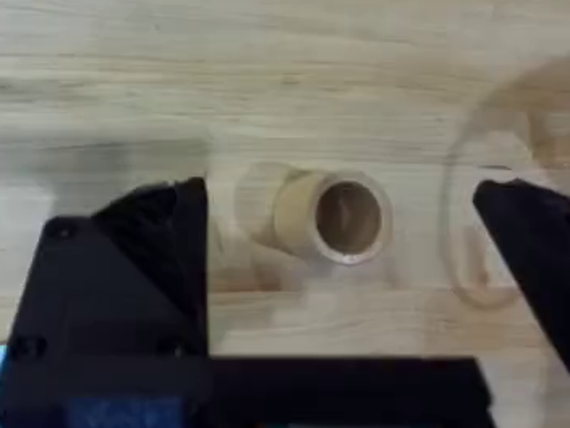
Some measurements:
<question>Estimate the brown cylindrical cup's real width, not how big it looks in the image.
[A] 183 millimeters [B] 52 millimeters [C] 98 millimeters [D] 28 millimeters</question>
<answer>B</answer>
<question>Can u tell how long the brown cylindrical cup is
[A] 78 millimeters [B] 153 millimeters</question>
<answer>A</answer>
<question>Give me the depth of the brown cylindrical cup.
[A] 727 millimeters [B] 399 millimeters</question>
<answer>B</answer>
